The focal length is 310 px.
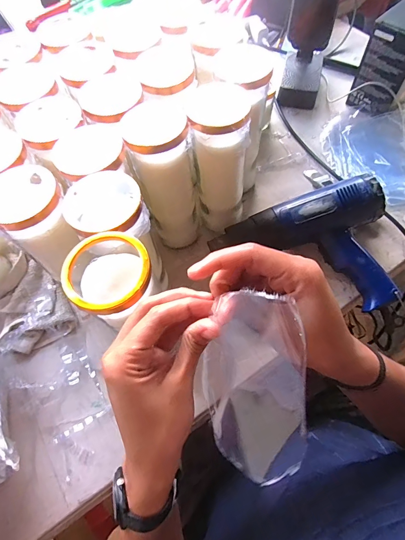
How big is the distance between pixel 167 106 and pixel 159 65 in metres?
0.083

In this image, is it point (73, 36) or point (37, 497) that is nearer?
point (37, 497)

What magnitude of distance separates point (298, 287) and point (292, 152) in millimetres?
455

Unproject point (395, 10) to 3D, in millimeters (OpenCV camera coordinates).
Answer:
(313, -422, 503)

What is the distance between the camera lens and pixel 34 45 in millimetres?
413

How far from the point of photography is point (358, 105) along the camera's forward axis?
61.3 cm

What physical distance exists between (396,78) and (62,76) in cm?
53.6

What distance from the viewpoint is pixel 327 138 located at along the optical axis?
0.577 metres

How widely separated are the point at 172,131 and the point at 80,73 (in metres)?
0.170

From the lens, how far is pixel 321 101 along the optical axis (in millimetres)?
643

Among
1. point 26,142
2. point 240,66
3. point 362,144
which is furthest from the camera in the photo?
point 362,144

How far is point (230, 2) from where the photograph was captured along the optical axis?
0.773 metres

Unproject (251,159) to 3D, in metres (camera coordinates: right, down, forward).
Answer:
(0.079, -0.179, 0.502)

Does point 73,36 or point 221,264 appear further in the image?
point 73,36

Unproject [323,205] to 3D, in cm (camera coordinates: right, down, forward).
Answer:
(16.7, -9.0, 42.9)

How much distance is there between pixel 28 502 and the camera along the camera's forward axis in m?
0.356

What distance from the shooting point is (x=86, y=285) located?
0.912 ft

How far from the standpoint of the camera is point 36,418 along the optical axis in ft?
1.283

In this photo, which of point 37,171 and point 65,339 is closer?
point 37,171

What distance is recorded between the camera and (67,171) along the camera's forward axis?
12.33 inches

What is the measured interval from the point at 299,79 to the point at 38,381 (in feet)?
2.328

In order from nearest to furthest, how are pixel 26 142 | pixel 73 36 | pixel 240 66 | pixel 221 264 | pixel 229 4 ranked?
pixel 221 264
pixel 26 142
pixel 240 66
pixel 73 36
pixel 229 4

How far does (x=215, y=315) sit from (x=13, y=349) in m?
0.361
